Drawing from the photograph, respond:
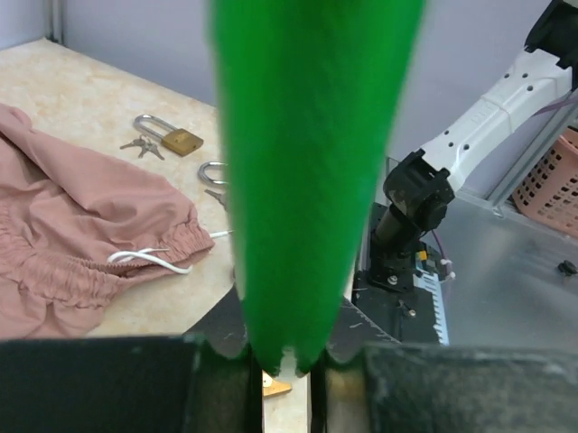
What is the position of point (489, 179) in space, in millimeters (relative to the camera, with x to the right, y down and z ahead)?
(434, -80, 843)

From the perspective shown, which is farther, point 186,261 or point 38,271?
point 186,261

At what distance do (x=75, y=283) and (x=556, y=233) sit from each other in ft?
3.04

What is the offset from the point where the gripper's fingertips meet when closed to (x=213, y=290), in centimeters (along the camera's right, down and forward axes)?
(-8.7, 6.5, 30.0)

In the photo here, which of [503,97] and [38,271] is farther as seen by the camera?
[503,97]

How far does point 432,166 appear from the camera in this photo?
514mm

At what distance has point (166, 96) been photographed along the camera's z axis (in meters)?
0.77

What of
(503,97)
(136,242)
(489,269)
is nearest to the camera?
(136,242)

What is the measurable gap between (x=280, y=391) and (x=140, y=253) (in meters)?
0.19

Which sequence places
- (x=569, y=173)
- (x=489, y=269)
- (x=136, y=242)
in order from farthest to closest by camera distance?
1. (x=569, y=173)
2. (x=489, y=269)
3. (x=136, y=242)

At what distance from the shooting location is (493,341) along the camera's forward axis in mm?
528

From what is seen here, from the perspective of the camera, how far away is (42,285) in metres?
0.34

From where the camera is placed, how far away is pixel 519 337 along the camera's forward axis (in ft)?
1.80

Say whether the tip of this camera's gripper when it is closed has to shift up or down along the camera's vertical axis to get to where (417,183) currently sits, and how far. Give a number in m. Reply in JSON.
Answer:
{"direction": "up", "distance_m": 0.063}

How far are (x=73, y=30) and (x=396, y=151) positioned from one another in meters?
0.75

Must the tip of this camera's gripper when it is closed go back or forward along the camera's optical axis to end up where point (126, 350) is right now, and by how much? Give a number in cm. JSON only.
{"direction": "back", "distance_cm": 11.4}

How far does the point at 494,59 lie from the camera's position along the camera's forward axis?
0.71m

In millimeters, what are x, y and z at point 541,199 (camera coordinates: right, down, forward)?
(536, -36, 823)

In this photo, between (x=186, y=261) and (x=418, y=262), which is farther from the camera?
(x=418, y=262)

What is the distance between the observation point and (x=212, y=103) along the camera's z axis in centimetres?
87.0

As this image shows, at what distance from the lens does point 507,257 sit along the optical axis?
0.71 m

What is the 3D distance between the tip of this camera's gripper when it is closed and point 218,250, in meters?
0.36

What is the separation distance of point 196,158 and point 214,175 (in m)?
0.05

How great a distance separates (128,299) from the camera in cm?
40.4

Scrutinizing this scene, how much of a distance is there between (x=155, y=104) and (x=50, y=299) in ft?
1.58

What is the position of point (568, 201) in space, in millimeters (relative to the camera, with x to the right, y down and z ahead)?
(580, -31, 802)
